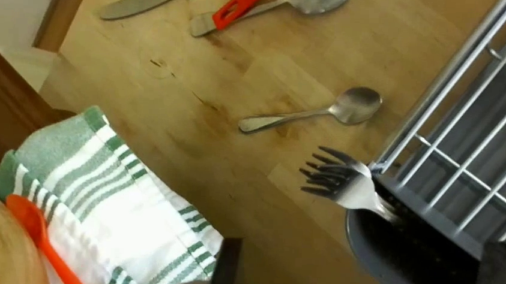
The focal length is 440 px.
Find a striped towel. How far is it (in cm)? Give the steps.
Pixel: (135, 239)
Edge pixels: (63, 259), (152, 172)
Apparent span = √((152 − 63)² + (259 − 172)²) = 124 px
Actual span ≈ 11.2 cm
Depth = focal length × actual span / apparent span = 440 × 11.2 / 124 = 39.7 cm
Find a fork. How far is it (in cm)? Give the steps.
Pixel: (343, 183)
Edge pixels: (345, 208), (363, 164)
Apparent span = √((363 − 345)² + (208 − 164)²) = 48 px
Actual span ≈ 3.2 cm
Depth = focal length × actual span / apparent span = 440 × 3.2 / 48 = 29.3 cm
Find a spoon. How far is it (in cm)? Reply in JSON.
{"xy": [357, 103], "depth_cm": 43.6}
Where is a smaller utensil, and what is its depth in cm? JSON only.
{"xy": [23, 208], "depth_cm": 40.6}
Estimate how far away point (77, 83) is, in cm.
60.0
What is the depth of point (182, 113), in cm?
53.7
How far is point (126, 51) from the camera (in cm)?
56.0
